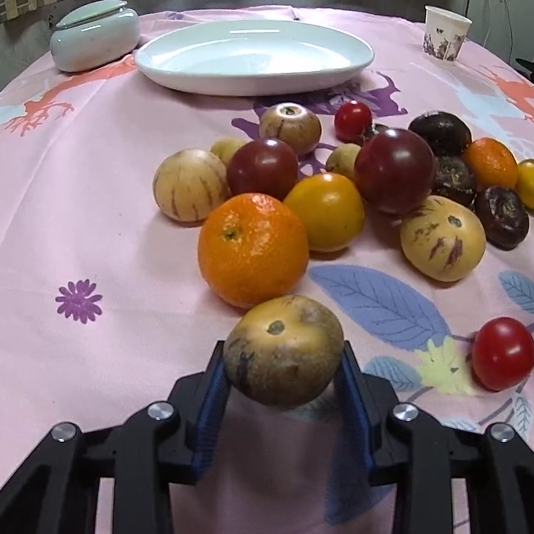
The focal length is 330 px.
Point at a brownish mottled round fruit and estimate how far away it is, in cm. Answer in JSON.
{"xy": [282, 351], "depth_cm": 9.6}
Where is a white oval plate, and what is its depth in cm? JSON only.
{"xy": [249, 56], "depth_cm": 33.4}
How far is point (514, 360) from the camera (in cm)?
11.0
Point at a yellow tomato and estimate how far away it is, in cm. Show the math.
Location: (328, 202)
Opposite edges: (310, 177), (347, 244)
Size in the image = √((347 − 310)² + (244 − 177)²) = 77 px
True size ≈ 3.6 cm
Distance = focal length × true size ÷ size in the image = 330 × 3.6 ÷ 77 = 15.4 cm
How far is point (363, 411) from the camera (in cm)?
7.8
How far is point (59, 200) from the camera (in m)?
0.18
